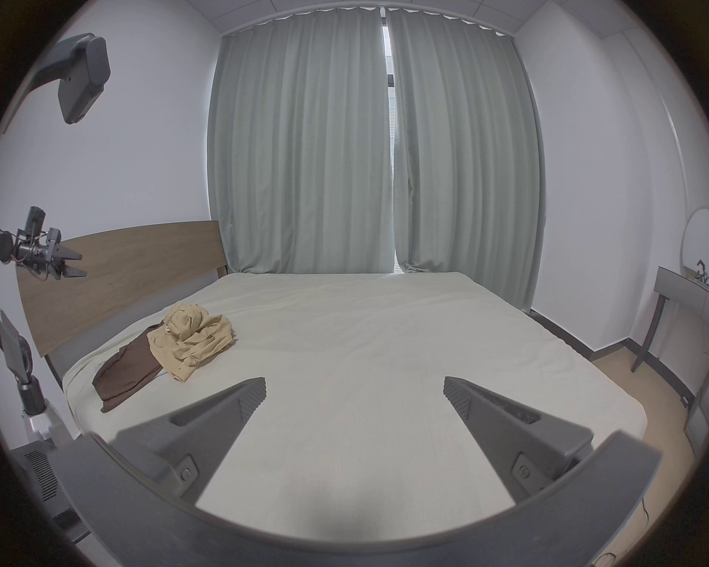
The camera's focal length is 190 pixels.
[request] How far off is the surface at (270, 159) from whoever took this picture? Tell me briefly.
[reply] Around 1.25 metres.
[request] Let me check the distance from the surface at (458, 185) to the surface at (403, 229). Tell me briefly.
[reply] Around 0.56 metres, point to point.
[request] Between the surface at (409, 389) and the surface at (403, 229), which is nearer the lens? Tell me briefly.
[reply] Closer: the surface at (409, 389)
